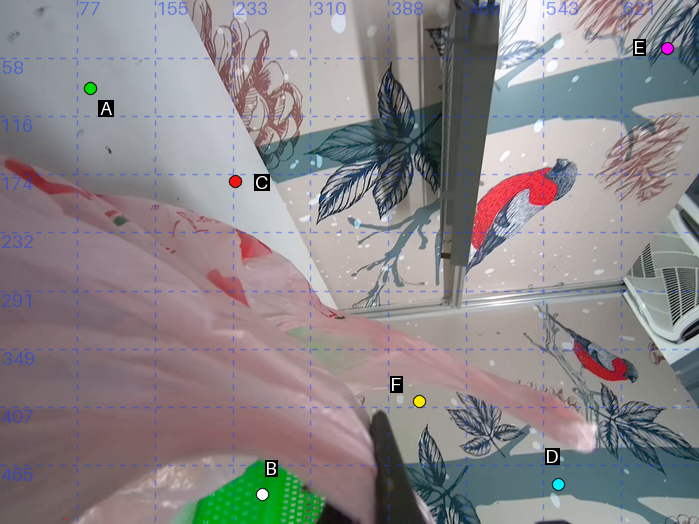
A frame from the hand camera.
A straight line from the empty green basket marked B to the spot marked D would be 75 centimetres long.
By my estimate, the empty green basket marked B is 31 centimetres from the camera.
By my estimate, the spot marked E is 44 centimetres from the camera.
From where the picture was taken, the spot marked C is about 49 centimetres away.
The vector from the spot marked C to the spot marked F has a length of 75 centimetres.
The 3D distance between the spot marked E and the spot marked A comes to 79 centimetres.
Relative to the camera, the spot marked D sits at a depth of 68 centimetres.
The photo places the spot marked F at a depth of 87 centimetres.
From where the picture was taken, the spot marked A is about 27 centimetres away.
